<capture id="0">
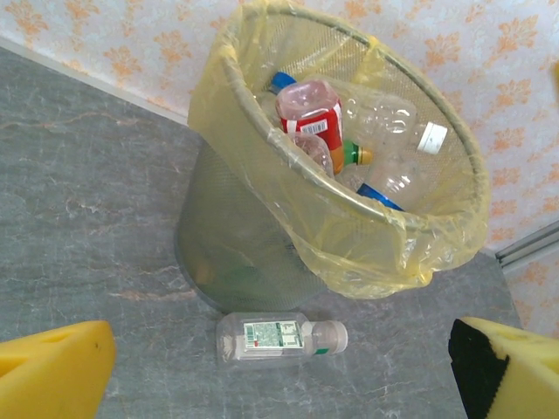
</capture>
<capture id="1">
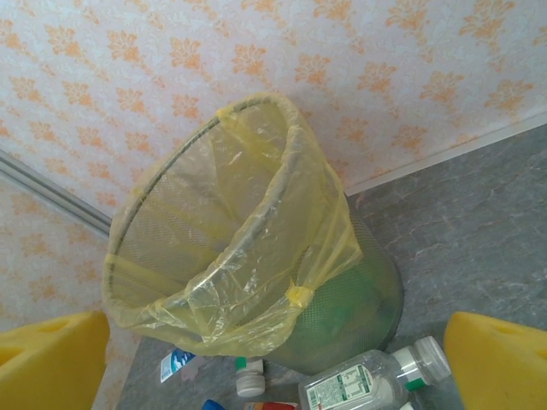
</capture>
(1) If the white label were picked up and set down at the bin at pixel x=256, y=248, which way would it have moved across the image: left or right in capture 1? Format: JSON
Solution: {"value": "left"}
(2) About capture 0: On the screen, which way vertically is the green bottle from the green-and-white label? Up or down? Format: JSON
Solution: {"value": "up"}
